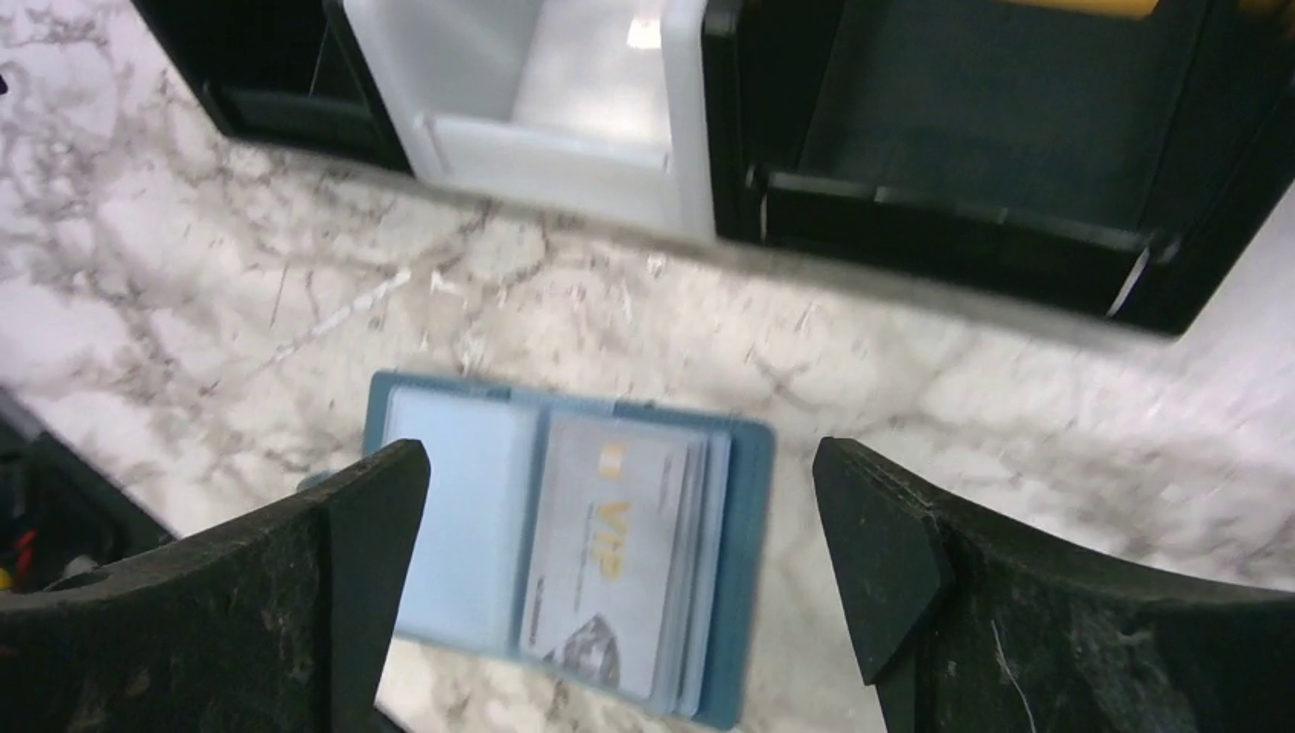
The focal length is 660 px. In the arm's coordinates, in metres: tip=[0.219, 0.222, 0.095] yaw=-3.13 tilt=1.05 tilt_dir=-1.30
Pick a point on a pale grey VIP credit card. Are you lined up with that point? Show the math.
Pale grey VIP credit card: at (613, 464)
Spot straight below the gripper: (724, 450)
Offset right in the image ≈ -0.038 m
Offset up in the image ≈ -0.006 m
Image right, in the arm's axes = (cos(yaw), sin(yaw)) = (cos(-3.13), sin(-3.13)) = (-1.000, -0.012)
Image up, in the arm's axes = (-sin(yaw), cos(yaw)) = (0.012, -1.000)
Move = offset right * image right + offset up * image up = -0.038 * (-1.000, -0.012) + (-0.006) * (0.012, -1.000) = (0.038, 0.006) m
Target = tip + move = (0.219, 0.222) + (0.038, 0.006) = (0.257, 0.228) m
Distance to move = sqrt(0.038^2 + 0.006^2) = 0.038 m
Lined up (within 0.02 m)? 0.038 >= 0.02, so no
